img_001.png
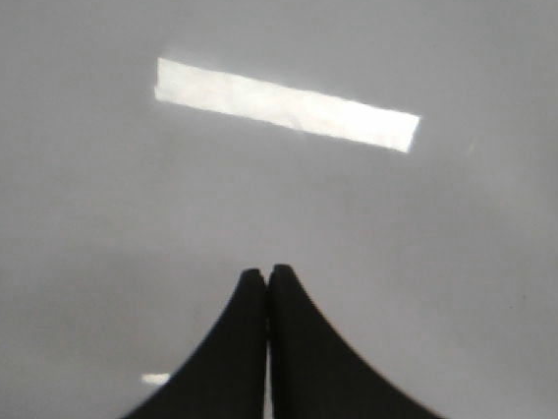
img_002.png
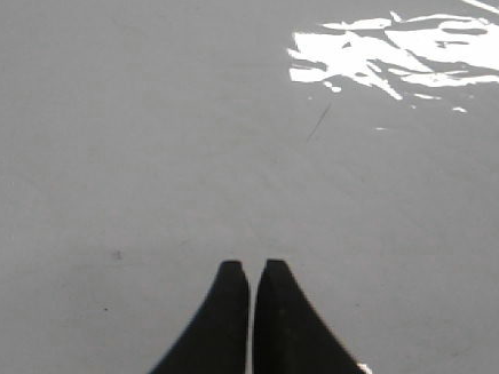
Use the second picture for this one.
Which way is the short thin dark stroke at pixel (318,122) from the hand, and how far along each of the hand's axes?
Right by 1.0in, up by 0.2in, forward by 4.0in.
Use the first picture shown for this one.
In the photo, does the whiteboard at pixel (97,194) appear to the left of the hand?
Yes.
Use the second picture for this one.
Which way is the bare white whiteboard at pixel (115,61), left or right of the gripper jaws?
Left.
